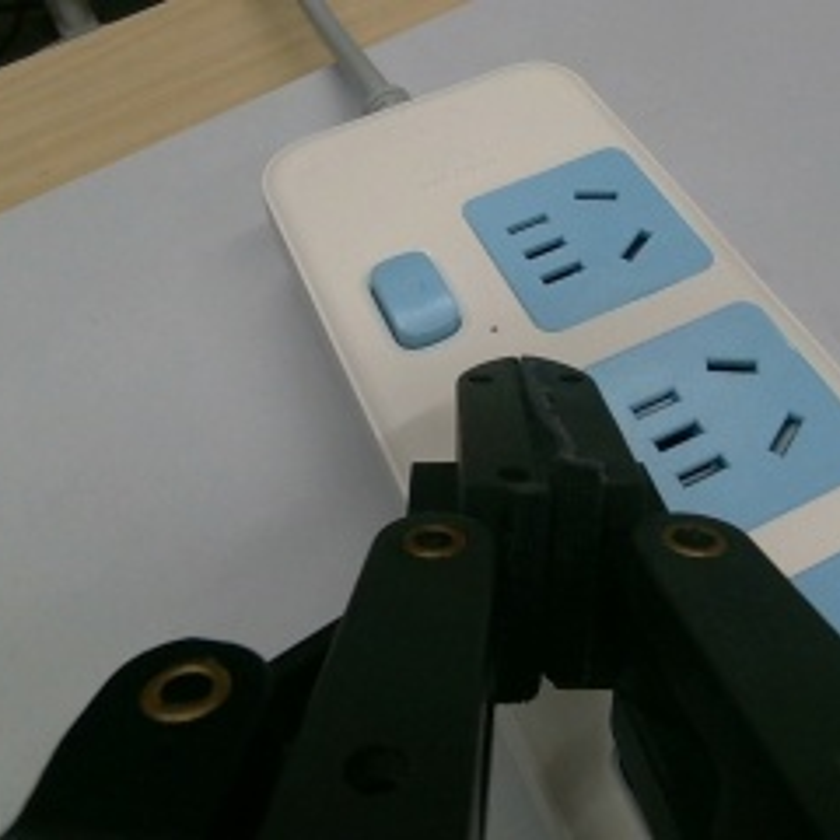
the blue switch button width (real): 0.5 inches.
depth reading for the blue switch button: 5.1 inches.
